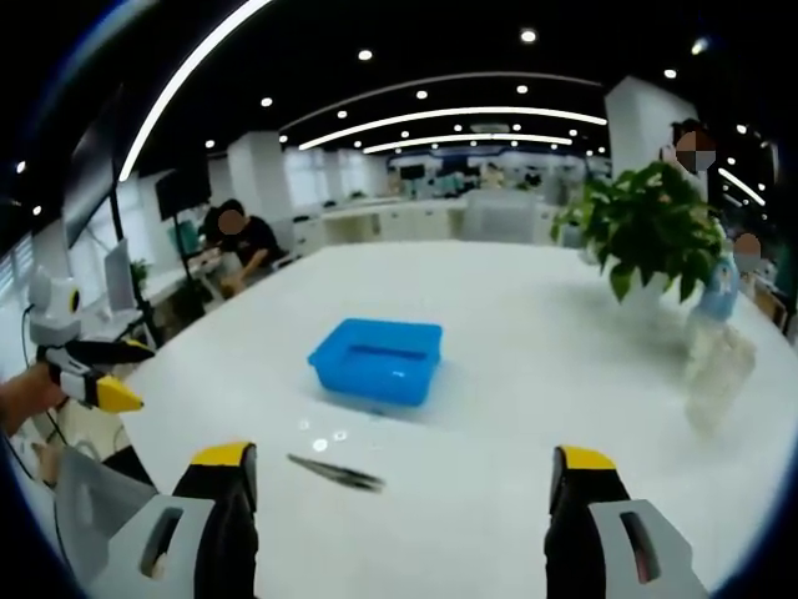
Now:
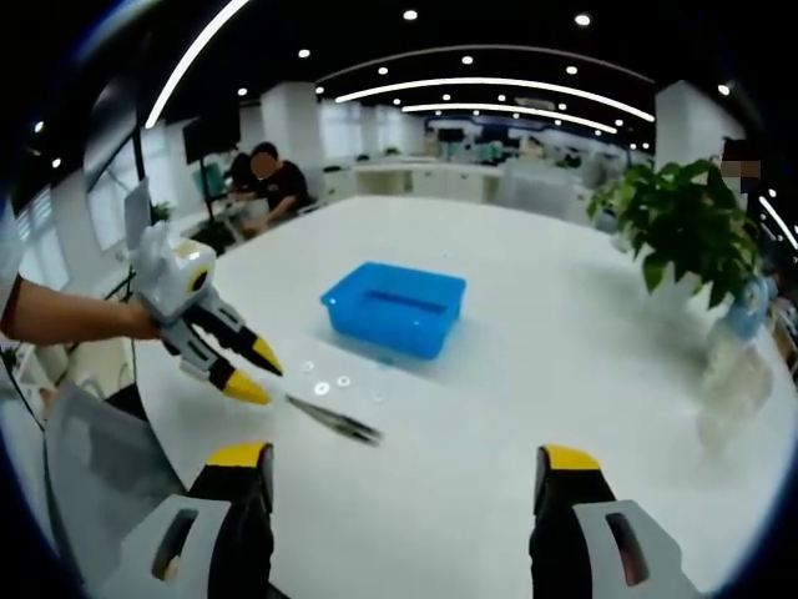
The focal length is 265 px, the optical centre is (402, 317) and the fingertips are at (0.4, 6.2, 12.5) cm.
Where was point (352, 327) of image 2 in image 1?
[340, 384]
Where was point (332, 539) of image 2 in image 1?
[349, 581]
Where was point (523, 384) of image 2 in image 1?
[509, 414]
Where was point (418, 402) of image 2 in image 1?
[412, 447]
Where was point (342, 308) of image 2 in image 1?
[329, 367]
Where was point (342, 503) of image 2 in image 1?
[354, 547]
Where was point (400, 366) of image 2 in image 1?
[391, 415]
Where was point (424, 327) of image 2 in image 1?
[408, 376]
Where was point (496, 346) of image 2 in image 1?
[479, 382]
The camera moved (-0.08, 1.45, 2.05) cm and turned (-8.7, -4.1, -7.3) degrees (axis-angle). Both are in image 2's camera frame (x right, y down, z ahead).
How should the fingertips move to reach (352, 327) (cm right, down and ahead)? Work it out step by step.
In image 1: (340, 384)
Lens distortion: small
Corrected for the turn = (340, 384) rotated by (8.7, 4.1, 7.3) degrees = (356, 335)
Disparity in y = 335 − 327 = 8 px, too small to triangulate
Estimated depth ≈ 34.4 cm
Right of the camera = (x − centre x) × depth ÷ focal length = (352 − 402) × 34.4 ÷ 265 = -6.5 cm
Down from the camera = (y − centre y) × depth ÷ focal length = (327 − 317) × 34.4 ÷ 265 = 1.3 cm
From the fingertips = (right, down, depth) − fingertips = (-6.5, 1.3, 34.4) − (0.4, 6.2, 12.5) = (-6.9, -4.9, 21.9) cm
Between the fingers? no
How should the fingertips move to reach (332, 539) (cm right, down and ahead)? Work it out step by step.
In image 1: (349, 581)
Lens distortion: too large to triangulate
Estimated depth ≈ 15.4 cm
Right of the camera ≈ -5.8 cm
Down from the camera ≈ 18.2 cm
From the fingertips = (right, down, depth) − fingertips = (-5.8, 18.2, 15.4) − (0.4, 6.2, 12.5) = (-6.2, 12.0, 2.9) cm
Between the fingers? no
